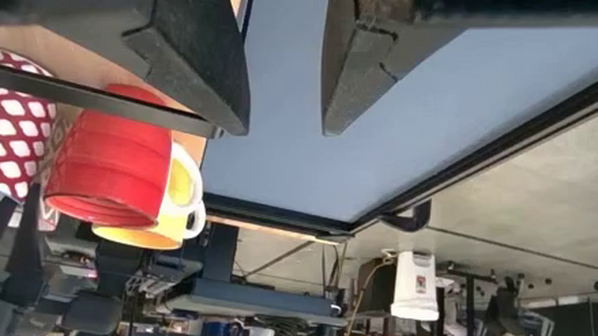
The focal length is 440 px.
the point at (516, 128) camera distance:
44.4 centimeters
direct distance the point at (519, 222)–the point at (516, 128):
263.6 centimeters
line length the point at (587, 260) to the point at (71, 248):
366.6 centimeters
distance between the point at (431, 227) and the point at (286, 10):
290.4 centimeters
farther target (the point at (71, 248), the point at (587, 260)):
the point at (587, 260)
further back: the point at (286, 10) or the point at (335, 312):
the point at (335, 312)
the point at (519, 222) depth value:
275.4 centimeters
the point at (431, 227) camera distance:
303.7 centimeters
